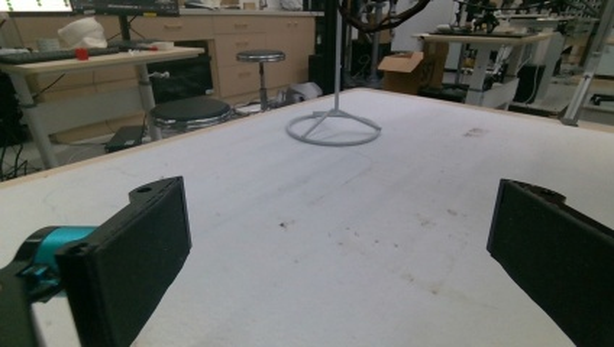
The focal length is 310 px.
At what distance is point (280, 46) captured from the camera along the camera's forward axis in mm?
3066

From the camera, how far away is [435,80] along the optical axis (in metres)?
2.48

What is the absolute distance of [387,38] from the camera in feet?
11.55

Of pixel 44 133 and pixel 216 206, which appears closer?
pixel 216 206

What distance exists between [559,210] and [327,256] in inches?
6.66

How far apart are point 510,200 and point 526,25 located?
2176 millimetres

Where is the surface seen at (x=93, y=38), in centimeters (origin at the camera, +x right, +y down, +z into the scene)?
(-100.3, -63.4, 146.9)

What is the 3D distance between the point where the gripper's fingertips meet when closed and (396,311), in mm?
107

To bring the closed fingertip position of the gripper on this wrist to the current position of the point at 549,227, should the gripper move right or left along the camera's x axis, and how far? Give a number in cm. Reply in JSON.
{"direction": "right", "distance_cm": 3.9}

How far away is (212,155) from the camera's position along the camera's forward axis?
0.38 metres

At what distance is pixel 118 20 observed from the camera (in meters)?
1.79

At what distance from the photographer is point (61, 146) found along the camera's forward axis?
1.98m

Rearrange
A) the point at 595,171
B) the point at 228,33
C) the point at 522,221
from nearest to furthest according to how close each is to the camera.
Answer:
the point at 522,221, the point at 595,171, the point at 228,33

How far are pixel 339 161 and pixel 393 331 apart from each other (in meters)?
0.22

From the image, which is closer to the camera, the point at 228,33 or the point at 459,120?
the point at 459,120

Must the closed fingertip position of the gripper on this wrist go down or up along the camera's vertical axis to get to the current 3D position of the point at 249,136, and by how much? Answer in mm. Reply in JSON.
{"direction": "up", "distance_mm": 56}

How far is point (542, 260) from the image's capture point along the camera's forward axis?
65 mm

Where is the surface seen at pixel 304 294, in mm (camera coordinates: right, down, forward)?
(-1, 74, 190)

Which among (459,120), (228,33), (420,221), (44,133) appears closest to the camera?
(420,221)

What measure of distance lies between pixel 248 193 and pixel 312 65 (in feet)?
10.05

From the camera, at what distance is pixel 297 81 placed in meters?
3.37

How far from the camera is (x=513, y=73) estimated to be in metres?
2.41

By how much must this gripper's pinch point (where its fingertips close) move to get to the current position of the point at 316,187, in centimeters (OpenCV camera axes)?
(0.0, 0.8, 19.8)

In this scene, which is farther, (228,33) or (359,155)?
(228,33)

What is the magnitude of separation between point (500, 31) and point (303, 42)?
1895mm

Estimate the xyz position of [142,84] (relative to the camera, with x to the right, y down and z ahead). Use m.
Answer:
(-0.929, -0.500, 1.778)

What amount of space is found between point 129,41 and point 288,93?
1166mm
